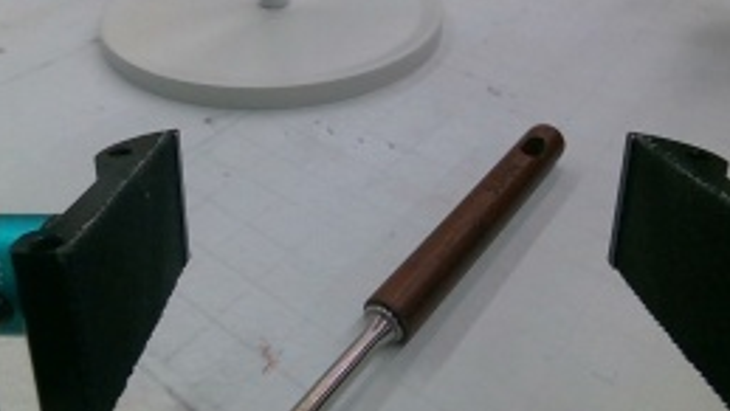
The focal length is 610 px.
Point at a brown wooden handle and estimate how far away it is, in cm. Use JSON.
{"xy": [429, 271], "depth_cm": 20.2}
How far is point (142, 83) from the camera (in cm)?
32.4
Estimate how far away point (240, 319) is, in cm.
20.6
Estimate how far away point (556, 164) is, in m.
0.274
